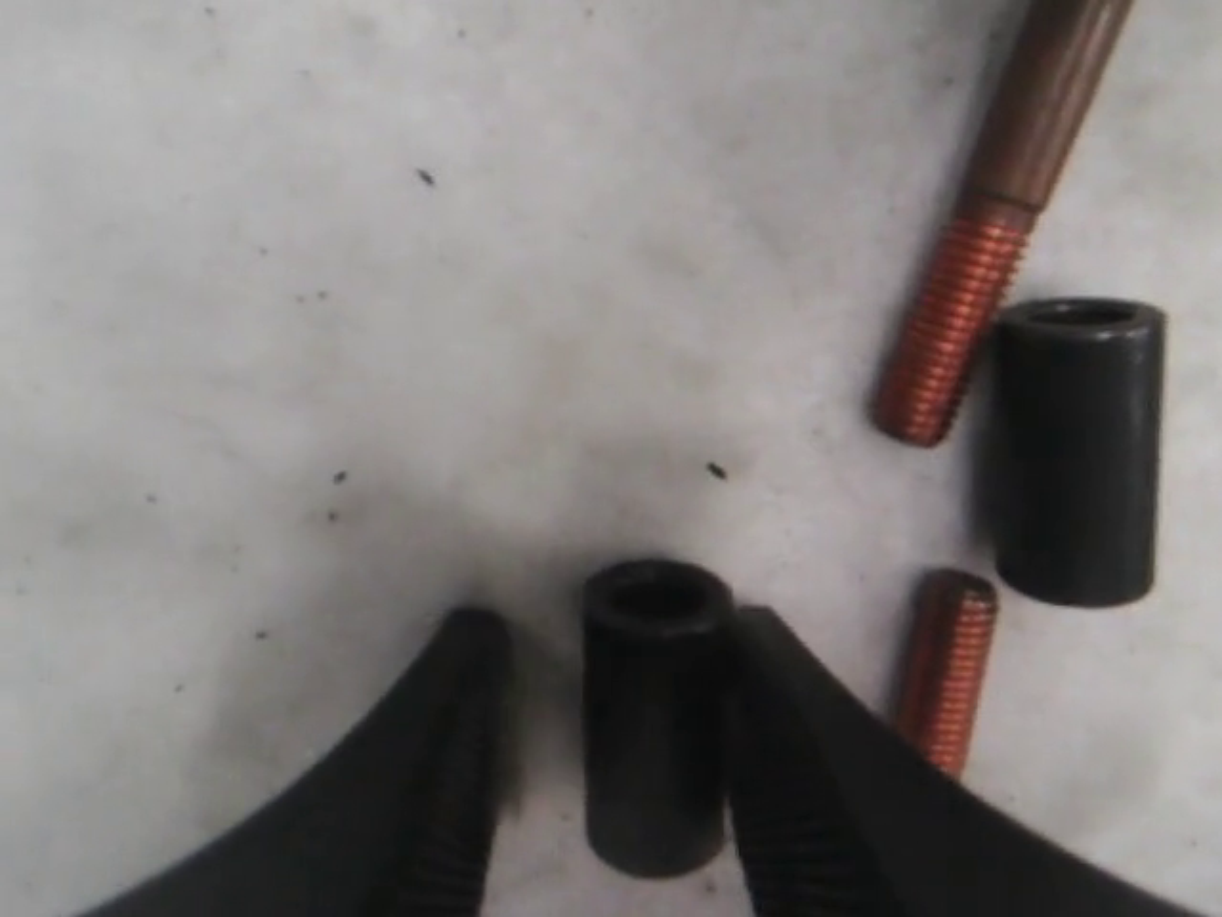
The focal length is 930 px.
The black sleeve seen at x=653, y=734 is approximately 17 mm in width.
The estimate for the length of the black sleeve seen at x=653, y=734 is 38 mm.
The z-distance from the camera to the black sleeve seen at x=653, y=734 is 106 mm.
